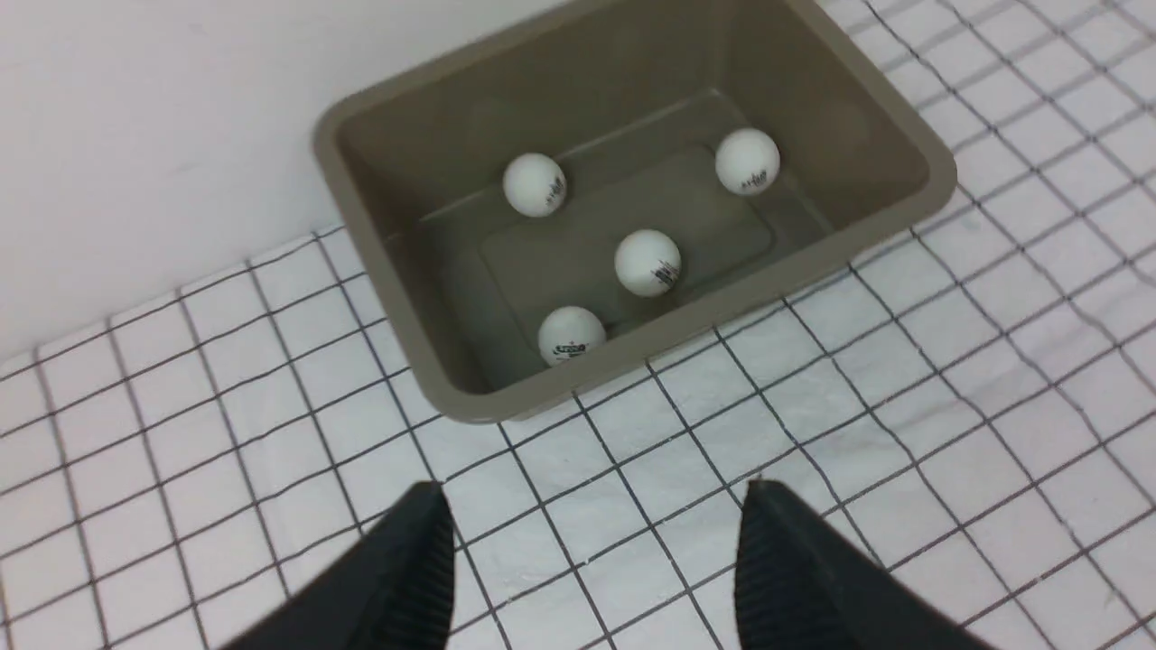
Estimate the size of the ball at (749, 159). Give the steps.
Physical size ≈ 4.2 cm
Edges: (724, 185), (771, 138)
Size in the image = √((771 - 724)² + (185 - 138)²) = 66 px
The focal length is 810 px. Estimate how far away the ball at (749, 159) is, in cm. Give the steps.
Depth = focal length × physical size / size in the image = 810 × 4.2 / 66 = 51.5 cm
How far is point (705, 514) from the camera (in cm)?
46.3
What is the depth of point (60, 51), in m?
0.38
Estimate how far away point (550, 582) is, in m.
0.45
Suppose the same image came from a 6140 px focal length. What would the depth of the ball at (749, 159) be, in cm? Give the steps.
Depth = focal length × physical size / size in the image = 6140 × 4.2 / 66 = 390.7 cm
